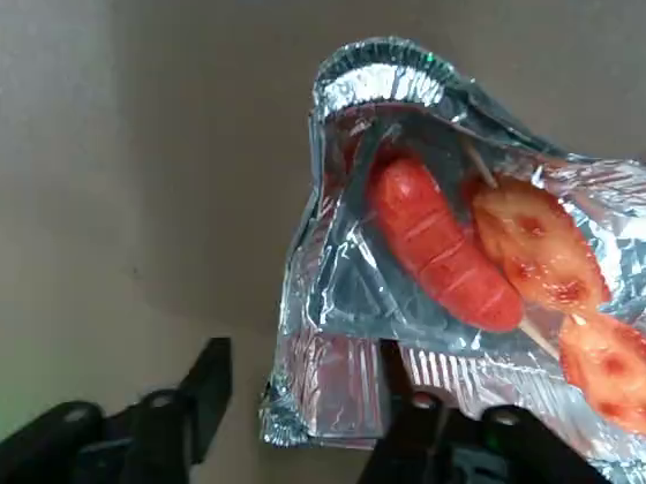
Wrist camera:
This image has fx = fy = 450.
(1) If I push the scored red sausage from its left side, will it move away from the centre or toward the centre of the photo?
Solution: away from the centre
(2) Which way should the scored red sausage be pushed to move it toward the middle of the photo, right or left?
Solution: left
